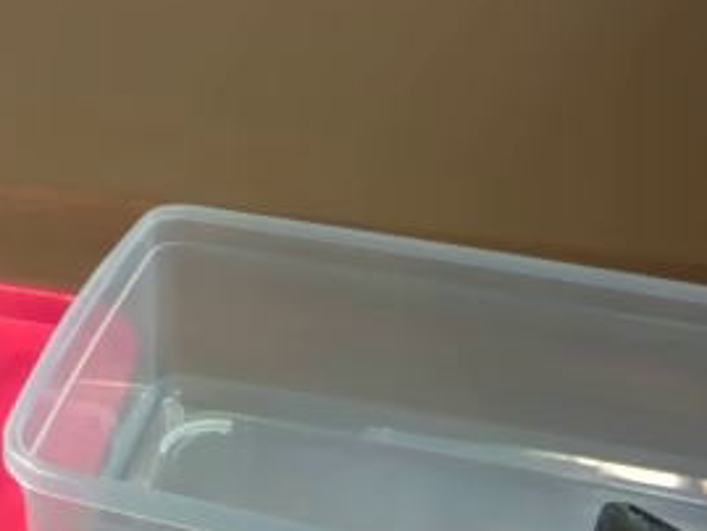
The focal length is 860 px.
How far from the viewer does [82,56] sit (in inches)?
22.10

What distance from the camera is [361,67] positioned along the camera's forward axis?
22.42 inches

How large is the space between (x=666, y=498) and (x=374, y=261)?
0.162 m

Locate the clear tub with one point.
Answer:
(474, 445)

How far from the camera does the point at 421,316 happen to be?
0.374 m

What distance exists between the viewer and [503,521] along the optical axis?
376 mm

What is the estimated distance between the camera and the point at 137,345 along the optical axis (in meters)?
0.351

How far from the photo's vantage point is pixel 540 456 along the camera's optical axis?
405mm

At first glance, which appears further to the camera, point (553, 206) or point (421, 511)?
point (553, 206)

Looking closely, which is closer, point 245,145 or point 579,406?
point 579,406

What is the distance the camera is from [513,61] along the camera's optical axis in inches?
22.34

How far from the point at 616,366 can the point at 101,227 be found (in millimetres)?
341

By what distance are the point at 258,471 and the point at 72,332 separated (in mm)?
137

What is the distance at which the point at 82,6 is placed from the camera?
0.546 m

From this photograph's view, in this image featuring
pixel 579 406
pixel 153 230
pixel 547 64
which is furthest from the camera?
pixel 547 64

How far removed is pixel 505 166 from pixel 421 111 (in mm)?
69

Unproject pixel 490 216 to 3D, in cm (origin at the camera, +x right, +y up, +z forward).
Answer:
(9.1, 3.4, 62.2)

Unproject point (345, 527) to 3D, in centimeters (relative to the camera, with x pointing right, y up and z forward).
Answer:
(-0.5, -10.6, 35.8)
